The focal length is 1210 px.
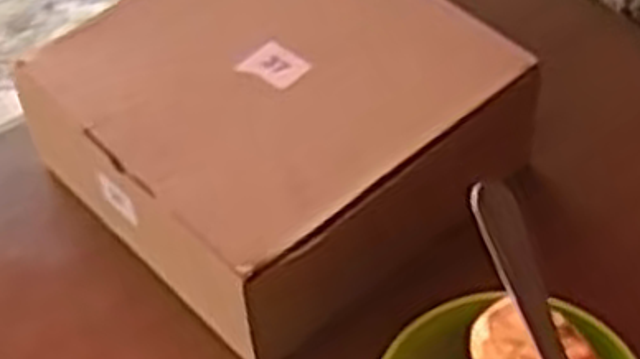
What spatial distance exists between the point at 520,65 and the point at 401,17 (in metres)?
0.093

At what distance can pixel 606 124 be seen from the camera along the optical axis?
0.924m

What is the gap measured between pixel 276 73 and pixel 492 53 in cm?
14.6

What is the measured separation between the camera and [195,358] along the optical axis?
0.805m

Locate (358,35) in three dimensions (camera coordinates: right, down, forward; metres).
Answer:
(0.027, -0.101, 0.841)

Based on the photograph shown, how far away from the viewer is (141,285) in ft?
2.775

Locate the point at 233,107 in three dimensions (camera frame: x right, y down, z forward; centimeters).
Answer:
(-5.8, -4.8, 80.5)

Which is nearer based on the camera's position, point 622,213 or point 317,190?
point 317,190

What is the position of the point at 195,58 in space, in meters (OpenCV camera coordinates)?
(-0.087, -0.085, 0.843)

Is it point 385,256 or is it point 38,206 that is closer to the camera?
point 385,256

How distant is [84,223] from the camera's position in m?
0.878

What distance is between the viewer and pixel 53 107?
33.15 inches

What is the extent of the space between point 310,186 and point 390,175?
0.050m

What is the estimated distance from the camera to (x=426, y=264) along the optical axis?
2.739 ft

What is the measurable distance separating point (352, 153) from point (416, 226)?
69 mm

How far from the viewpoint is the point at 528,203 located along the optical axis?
908 mm

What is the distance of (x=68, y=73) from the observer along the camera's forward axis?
0.829 metres

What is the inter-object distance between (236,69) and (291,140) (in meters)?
0.079

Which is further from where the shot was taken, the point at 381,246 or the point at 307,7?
the point at 307,7

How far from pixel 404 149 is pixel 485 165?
7.9 cm

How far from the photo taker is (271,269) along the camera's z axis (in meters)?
0.718
